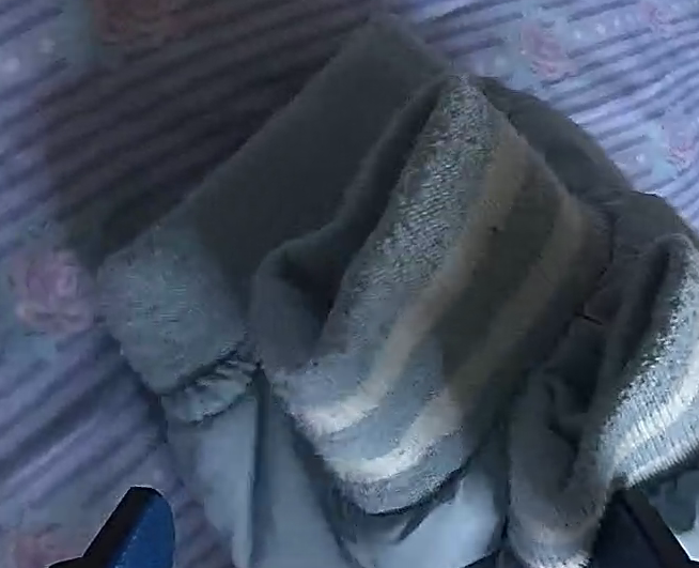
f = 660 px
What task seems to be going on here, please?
Handling or folding clothing
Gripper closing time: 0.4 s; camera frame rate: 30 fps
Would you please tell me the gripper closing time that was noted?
The gripper closing time is 0.4 s.
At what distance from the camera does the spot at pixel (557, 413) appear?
~108 mm
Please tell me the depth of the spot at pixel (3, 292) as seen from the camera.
~130 mm
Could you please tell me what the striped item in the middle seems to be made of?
Soft knitted fabric
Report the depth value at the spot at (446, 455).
~112 mm
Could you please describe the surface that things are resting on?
It is a pale purple cloth, like a bedsheet, with stripes and pink flowers.
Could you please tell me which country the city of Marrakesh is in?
Morocco
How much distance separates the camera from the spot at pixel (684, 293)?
~98 mm
